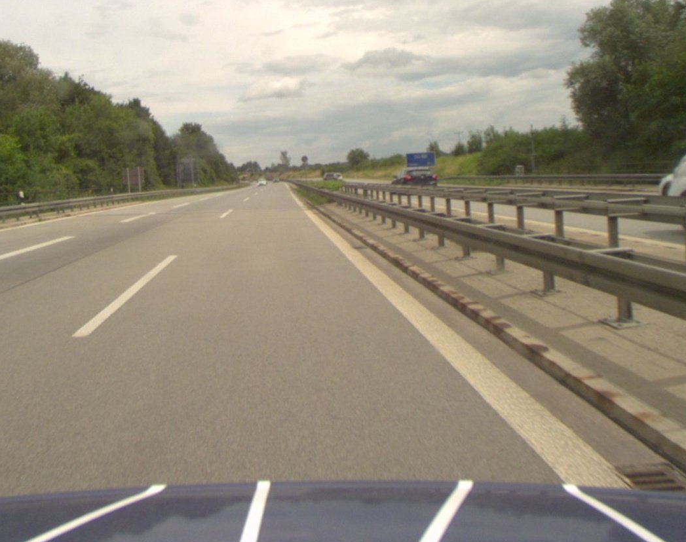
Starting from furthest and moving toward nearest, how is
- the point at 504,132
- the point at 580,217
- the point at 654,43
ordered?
1. the point at 504,132
2. the point at 654,43
3. the point at 580,217

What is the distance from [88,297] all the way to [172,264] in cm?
314

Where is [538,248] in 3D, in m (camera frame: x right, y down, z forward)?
(2.75, -0.39, 9.20)

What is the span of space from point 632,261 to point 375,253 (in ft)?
16.4

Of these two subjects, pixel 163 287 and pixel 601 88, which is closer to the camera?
pixel 163 287

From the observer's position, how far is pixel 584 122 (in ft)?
159

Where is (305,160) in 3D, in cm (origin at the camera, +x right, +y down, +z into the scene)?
(-471, -1266, 6695)

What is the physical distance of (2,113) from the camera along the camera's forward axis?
54201 millimetres

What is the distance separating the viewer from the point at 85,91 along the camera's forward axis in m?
54.5

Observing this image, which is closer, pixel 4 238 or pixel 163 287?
pixel 163 287

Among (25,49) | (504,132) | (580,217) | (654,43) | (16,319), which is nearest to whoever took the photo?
(16,319)

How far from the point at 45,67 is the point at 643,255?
58210 millimetres

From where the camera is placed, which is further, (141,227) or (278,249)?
(141,227)

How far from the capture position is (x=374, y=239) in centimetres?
1411

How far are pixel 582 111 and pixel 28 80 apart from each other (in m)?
46.8

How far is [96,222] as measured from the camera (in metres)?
22.5

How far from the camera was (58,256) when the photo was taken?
12725mm

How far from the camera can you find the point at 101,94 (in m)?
57.3

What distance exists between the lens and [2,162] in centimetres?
3793

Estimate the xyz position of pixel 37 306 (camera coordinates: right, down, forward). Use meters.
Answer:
(-4.20, 0.48, 7.78)

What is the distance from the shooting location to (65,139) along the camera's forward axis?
42.0m

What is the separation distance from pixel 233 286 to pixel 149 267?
9.28 ft

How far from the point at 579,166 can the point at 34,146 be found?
40790 millimetres
